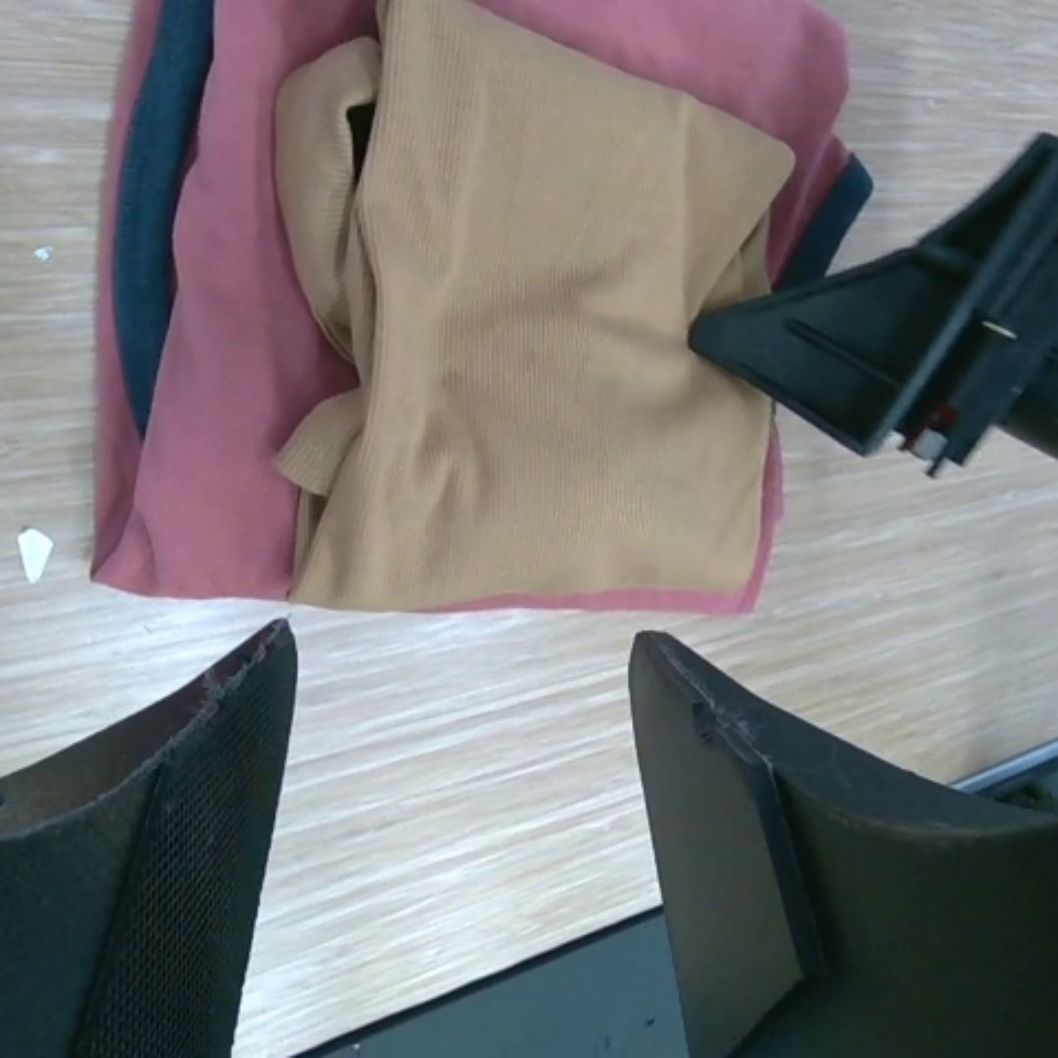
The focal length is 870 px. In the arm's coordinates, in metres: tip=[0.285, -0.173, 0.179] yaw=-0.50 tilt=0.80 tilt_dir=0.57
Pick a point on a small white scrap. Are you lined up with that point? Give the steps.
Small white scrap: pixel (34, 545)
Spot straight below the gripper: (282, 519)
Gap right in the picture ≈ -0.070 m
Gap up in the picture ≈ -0.007 m
Picture right, in the arm's axes = (cos(yaw), sin(yaw)) = (cos(-0.50), sin(-0.50)) = (0.878, -0.479)
Picture up, in the arm's axes = (-sin(yaw), cos(yaw)) = (0.479, 0.878)
Move = gap right × picture right + gap up × picture up = -0.070 × (0.878, -0.479) + (-0.007) × (0.479, 0.878) = (-0.065, 0.027) m
New position = tip + move = (0.285, -0.173) + (-0.065, 0.027) = (0.220, -0.146) m
Length of the move = √((-0.065)² + 0.027²) = 0.070 m
Lined up (within 0.02 m)? 0.070 ≥ 0.02, so no
